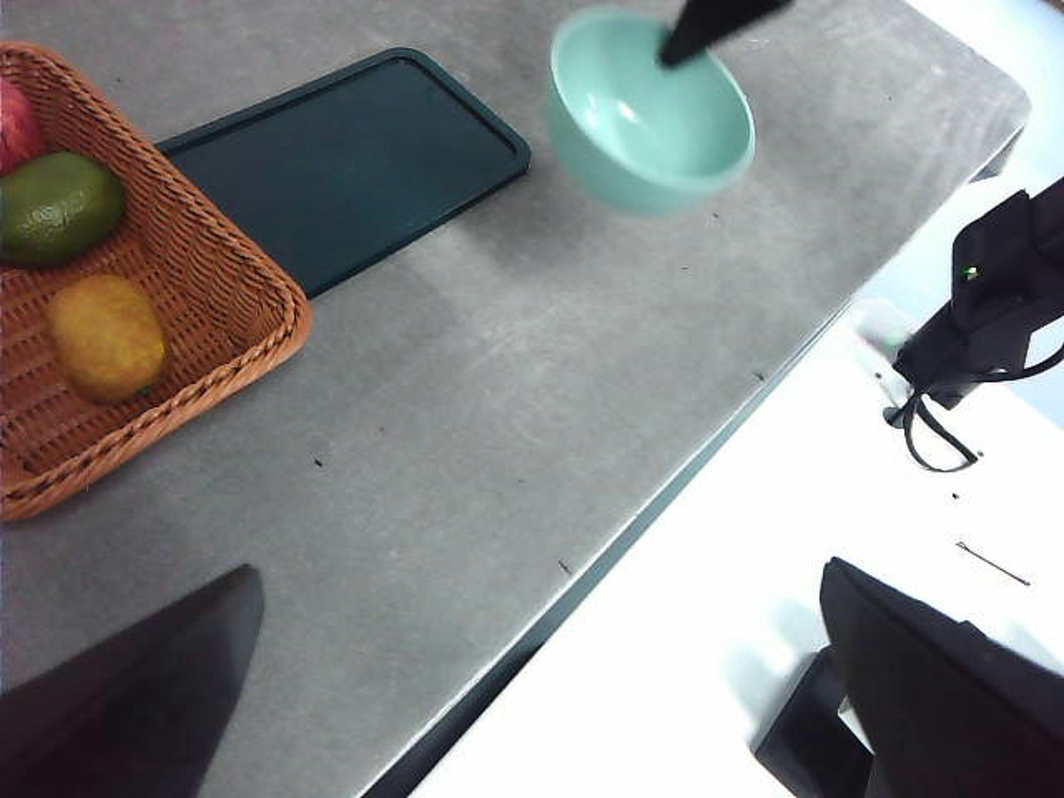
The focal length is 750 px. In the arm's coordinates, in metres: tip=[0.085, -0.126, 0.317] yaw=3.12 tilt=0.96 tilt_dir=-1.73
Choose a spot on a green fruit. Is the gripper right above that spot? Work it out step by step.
Green fruit: at (59, 206)
Going straight down, the gripper lands: below the picture
Gap right in the picture ≈ -0.236 m
Gap up in the picture ≈ 0.286 m
Picture right, in the arm's axes = (cos(yaw), sin(yaw)) = (cos(3.12), sin(3.12)) = (-1.000, 0.022)
Picture up, in the arm's axes = (-sin(yaw), cos(yaw)) = (-0.022, -1.000)
Move = gap right × picture right + gap up × picture up = -0.236 × (-1.000, 0.022) + 0.286 × (-0.022, -1.000) = (0.230, -0.291) m
New position = tip + move = (0.085, -0.126) + (0.230, -0.291) = (0.315, -0.417) m
Distance to move = √(0.230² + (-0.291)²) = 0.371 m
Lined up (within 0.02 m)? 0.371 ≥ 0.02, so no
